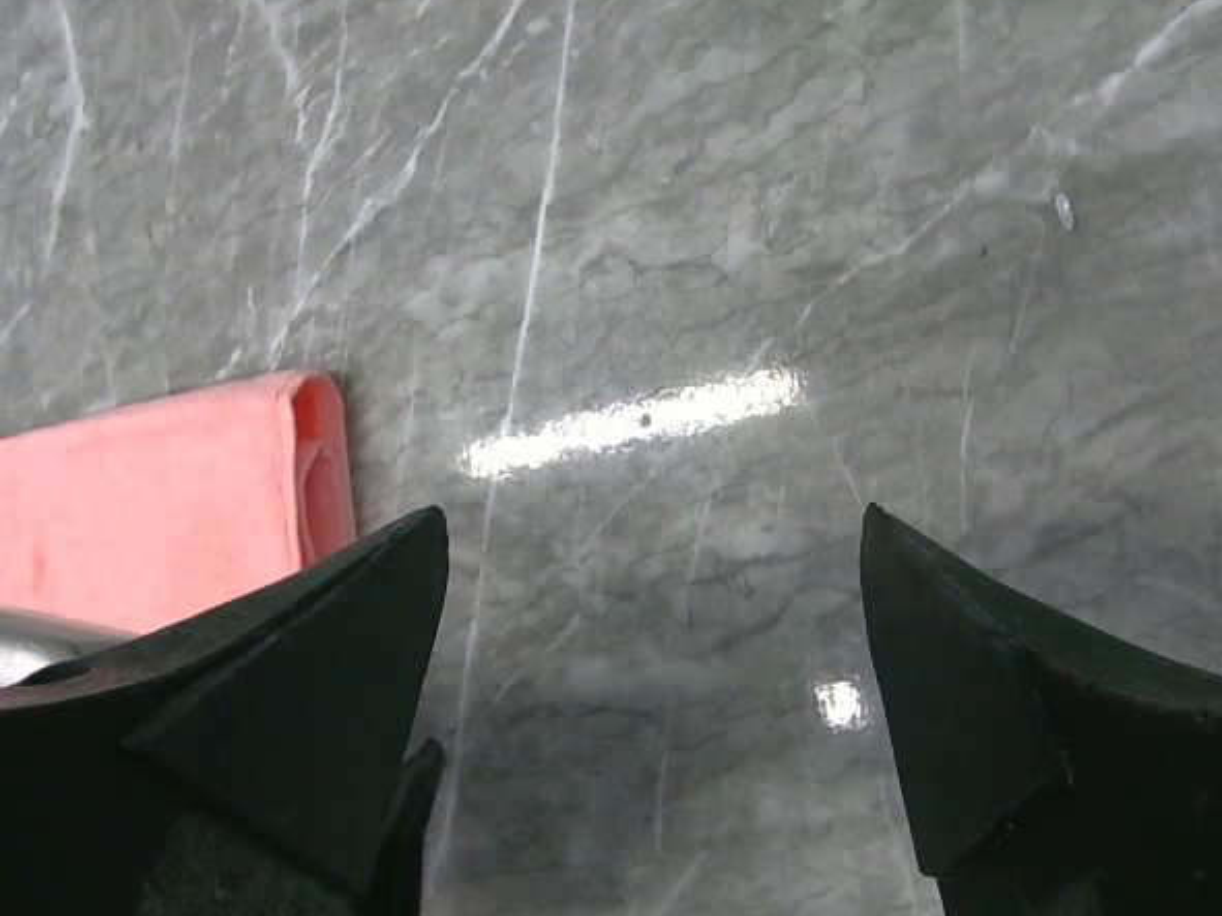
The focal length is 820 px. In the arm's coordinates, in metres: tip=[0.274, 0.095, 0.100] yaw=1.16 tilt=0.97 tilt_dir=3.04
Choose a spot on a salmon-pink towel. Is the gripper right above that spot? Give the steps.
Salmon-pink towel: pixel (149, 513)
Spot straight below the gripper: (792, 504)
Offset right in the picture ≈ -0.244 m
Offset up in the picture ≈ -0.010 m
Picture right, in the arm's axes = (cos(yaw), sin(yaw)) = (cos(1.16), sin(1.16)) = (0.399, 0.917)
Picture up, in the arm's axes = (-sin(yaw), cos(yaw)) = (-0.917, 0.399)
Move = offset right · picture right + offset up · picture up = -0.244 · (0.399, 0.917) + (-0.010) · (-0.917, 0.399) = (-0.088, -0.228) m
New position = tip + move = (0.274, 0.095) + (-0.088, -0.228) = (0.186, -0.133) m
Distance to move = √((-0.088)² + (-0.228)²) = 0.244 m
Lined up (within 0.02 m)? 0.244 ≥ 0.02, so no
